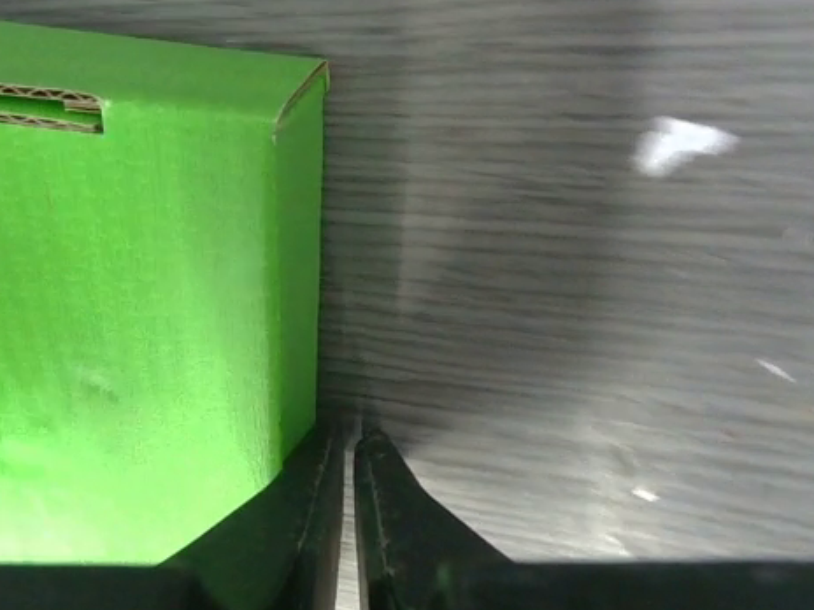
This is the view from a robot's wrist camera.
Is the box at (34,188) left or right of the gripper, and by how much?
left 4.0 centimetres
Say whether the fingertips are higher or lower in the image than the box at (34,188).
lower
